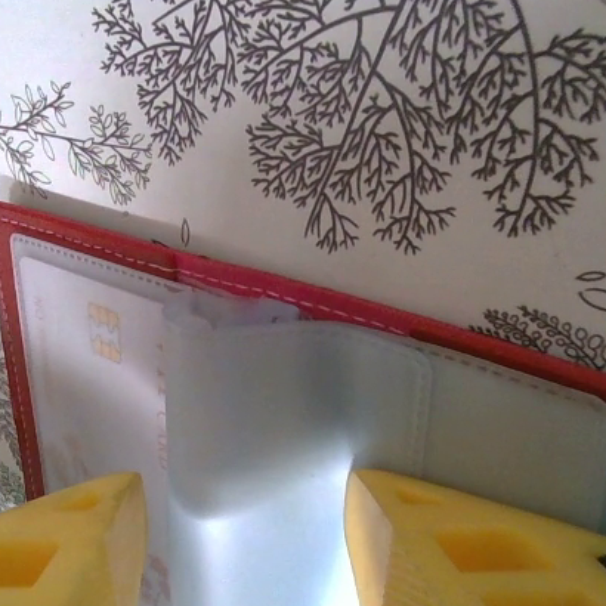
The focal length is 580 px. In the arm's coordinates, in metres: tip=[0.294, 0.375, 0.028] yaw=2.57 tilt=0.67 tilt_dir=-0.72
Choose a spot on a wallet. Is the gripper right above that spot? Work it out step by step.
Wallet: at (232, 383)
Spot straight below the gripper: (258, 487)
Gap right in the picture ≈ -0.004 m
Gap up in the picture ≈ 0.019 m
Picture right, in the arm's axes = (cos(yaw), sin(yaw)) = (cos(2.57), sin(2.57)) = (-0.841, 0.541)
Picture up, in the arm's axes = (-sin(yaw), cos(yaw)) = (-0.541, -0.841)
Move = gap right · picture right + gap up · picture up = -0.004 · (-0.841, 0.541) + 0.019 · (-0.541, -0.841) = (-0.007, -0.018) m
New position = tip + move = (0.294, 0.375) + (-0.007, -0.018) = (0.287, 0.357) m
Distance to move = √((-0.007)² + (-0.018)²) = 0.019 m
Lined up (within 0.02 m)? 0.019 < 0.02, so yes
